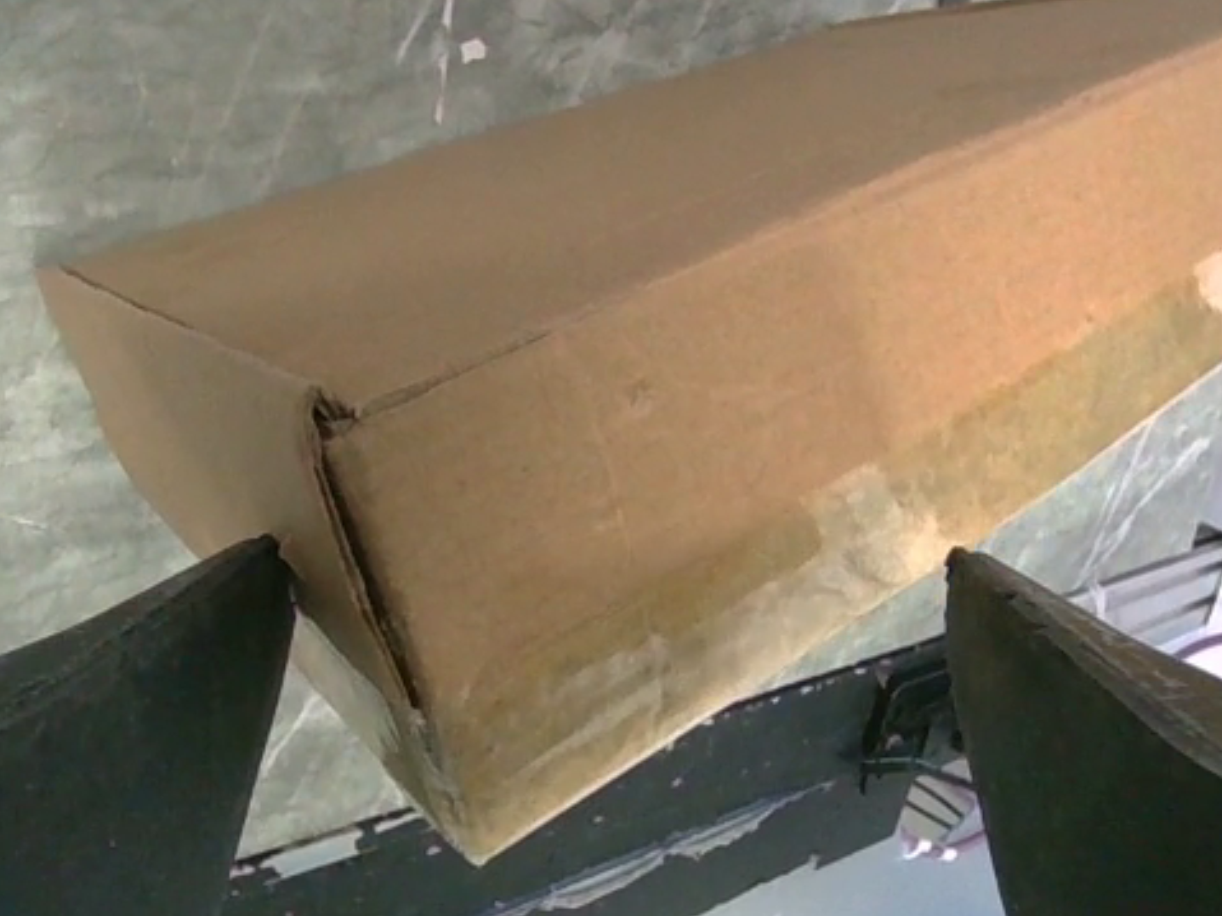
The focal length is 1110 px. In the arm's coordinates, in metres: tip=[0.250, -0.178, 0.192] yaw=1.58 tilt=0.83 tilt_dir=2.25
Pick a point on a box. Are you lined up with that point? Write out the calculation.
Box: at (618, 373)
Going straight down, the gripper lands at: (620, 567)
Gap right in the image ≈ -0.005 m
Gap up in the image ≈ 0.030 m
Image right, in the arm's axes = (cos(yaw), sin(yaw)) = (cos(1.58), sin(1.58)) = (-0.009, 1.000)
Image up, in the arm's axes = (-sin(yaw), cos(yaw)) = (-1.000, -0.009)
Move = gap right × image right + gap up × image up = -0.005 × (-0.009, 1.000) + 0.030 × (-1.000, -0.009) = (-0.030, -0.005) m
New position = tip + move = (0.250, -0.178) + (-0.030, -0.005) = (0.220, -0.183) m
Length of the move = √((-0.030)² + (-0.005)²) = 0.030 m
Lined up (within 0.02 m)? 0.030 ≥ 0.02, so no
